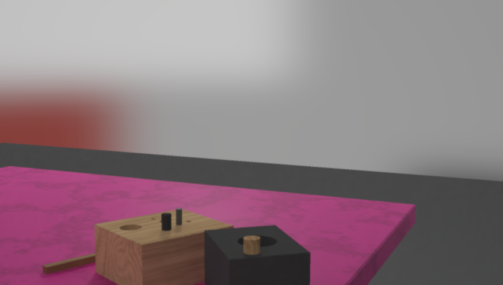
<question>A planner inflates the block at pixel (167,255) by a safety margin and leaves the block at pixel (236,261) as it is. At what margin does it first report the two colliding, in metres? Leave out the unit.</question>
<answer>0.032</answer>
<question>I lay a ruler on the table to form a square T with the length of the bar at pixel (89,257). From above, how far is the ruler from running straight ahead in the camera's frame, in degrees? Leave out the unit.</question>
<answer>44</answer>
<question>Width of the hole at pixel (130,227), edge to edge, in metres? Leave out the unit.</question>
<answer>0.022</answer>
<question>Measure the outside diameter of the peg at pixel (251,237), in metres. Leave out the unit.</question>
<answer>0.014</answer>
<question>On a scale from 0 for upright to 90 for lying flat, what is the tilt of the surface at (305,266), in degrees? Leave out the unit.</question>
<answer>0</answer>
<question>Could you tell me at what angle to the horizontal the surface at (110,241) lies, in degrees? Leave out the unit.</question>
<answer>90</answer>
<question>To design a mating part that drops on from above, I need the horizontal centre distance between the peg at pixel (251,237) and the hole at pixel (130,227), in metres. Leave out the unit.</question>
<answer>0.170</answer>
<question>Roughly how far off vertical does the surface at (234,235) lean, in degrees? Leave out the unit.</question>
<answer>90</answer>
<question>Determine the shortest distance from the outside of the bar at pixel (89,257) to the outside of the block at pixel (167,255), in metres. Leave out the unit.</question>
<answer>0.028</answer>
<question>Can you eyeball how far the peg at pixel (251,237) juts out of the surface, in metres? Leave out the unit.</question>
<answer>0.012</answer>
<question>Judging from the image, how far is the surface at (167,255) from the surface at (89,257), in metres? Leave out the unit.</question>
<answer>0.127</answer>
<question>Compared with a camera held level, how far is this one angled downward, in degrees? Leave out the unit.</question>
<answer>8</answer>
